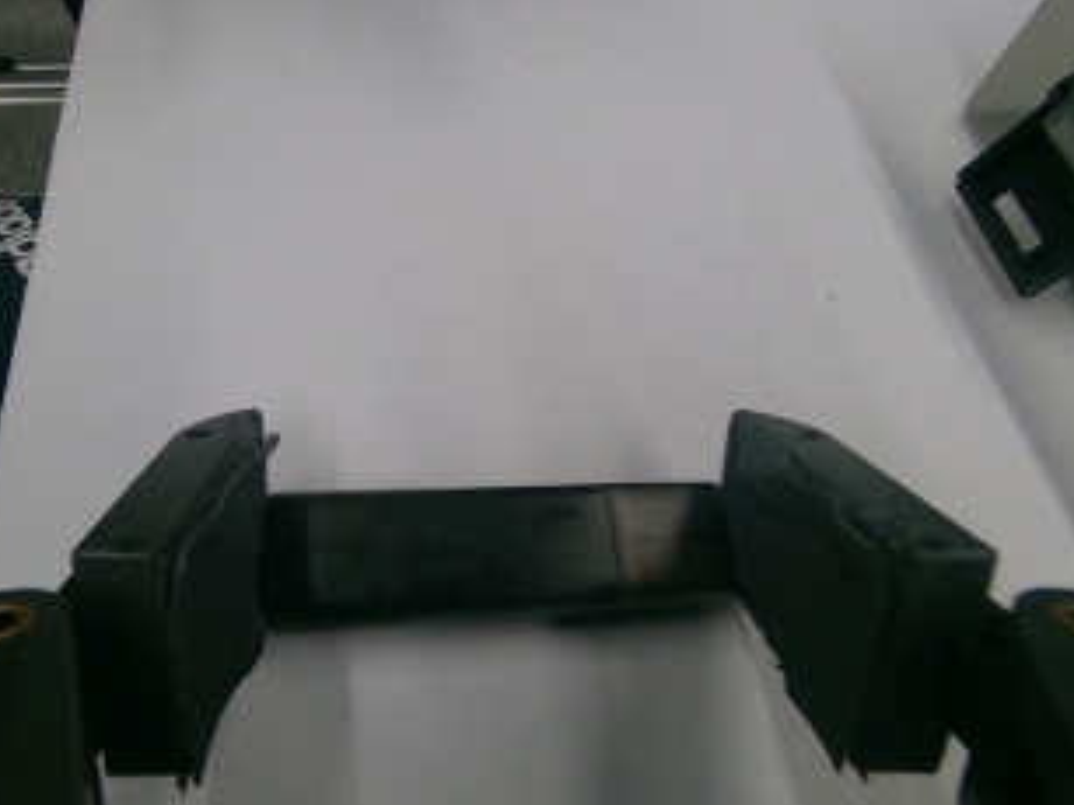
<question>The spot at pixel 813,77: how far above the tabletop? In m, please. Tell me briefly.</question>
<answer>Its height is 0.000m.</answer>
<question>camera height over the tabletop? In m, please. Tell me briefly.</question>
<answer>It's 0.103m up.</answer>
